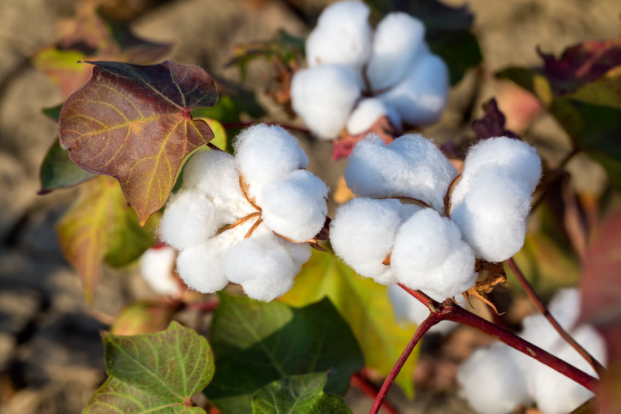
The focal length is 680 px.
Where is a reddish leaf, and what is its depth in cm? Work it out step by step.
Location: (138, 126)
Edges: (83, 168), (206, 73)
Size in pixels = √((206 - 83)² + (168 - 73)²) = 155 px
Physical size ≈ 7.0 cm
Depth = focal length · physical size / size in pixels = 680 · 7.0 / 155 = 30.7 cm
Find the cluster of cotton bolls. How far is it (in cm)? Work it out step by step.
Location: (421, 218)
Edges: (329, 234), (536, 183)
Size in pixels = √((536 - 329)² + (234 - 183)²) = 213 px
Physical size ≈ 8.8 cm
Depth = focal length · physical size / size in pixels = 680 · 8.8 / 213 = 28.1 cm
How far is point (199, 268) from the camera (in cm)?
28.8
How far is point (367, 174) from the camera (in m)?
0.298
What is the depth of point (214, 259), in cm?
29.1
